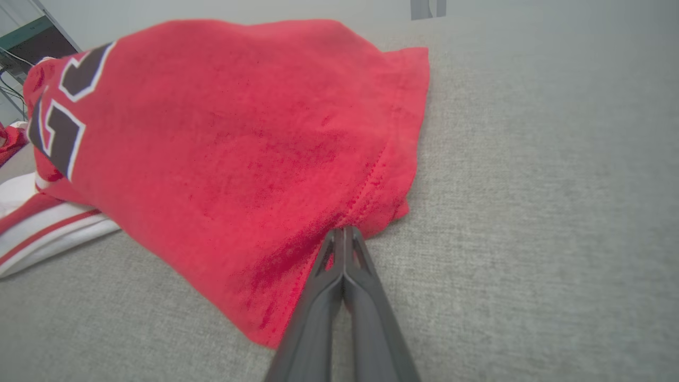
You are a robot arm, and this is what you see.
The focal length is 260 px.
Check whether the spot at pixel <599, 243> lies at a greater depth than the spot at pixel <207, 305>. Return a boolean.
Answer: False
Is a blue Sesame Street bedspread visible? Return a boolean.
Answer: False
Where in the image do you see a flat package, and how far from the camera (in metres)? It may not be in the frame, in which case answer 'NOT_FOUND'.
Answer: NOT_FOUND
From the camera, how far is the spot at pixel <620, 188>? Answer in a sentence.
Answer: The distance from the camera to the spot at pixel <620, 188> is 0.097 m.
